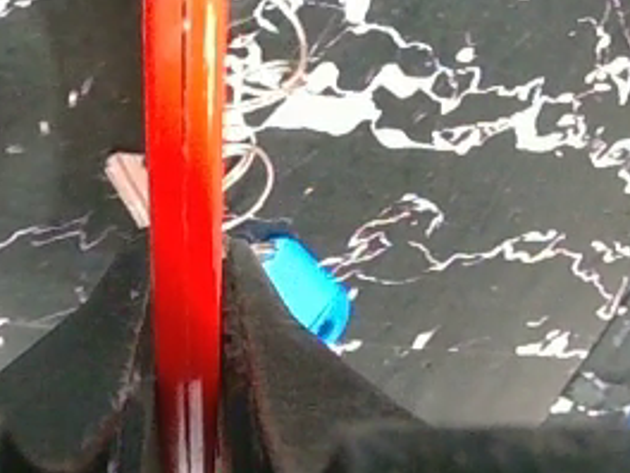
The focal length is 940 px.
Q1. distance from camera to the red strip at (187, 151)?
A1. Approximately 8.2cm.

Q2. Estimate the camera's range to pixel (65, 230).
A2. 19.5cm.

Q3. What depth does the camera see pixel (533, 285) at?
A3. Somewhere near 31.6cm.

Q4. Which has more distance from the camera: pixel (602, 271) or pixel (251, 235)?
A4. Pixel (602, 271), by depth.

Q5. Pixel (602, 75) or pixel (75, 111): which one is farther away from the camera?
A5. I'd go with pixel (602, 75).

